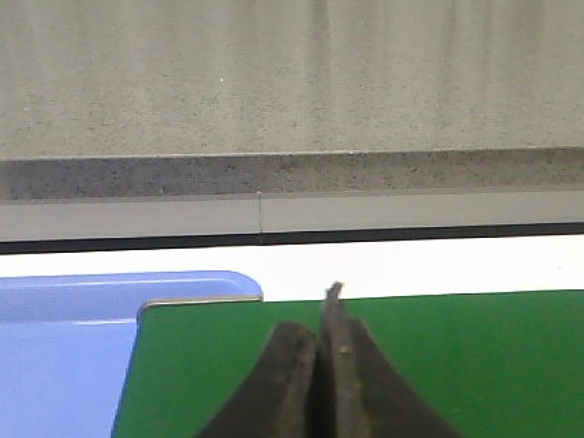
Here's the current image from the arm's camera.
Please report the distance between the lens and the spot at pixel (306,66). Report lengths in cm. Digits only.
77.3
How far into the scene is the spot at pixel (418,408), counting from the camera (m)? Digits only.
0.084
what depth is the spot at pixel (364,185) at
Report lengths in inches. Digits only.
23.1
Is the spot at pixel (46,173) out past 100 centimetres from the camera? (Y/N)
N.
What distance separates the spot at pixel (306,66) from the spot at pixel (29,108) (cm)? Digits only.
30.4
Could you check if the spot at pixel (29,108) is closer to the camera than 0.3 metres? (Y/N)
N.
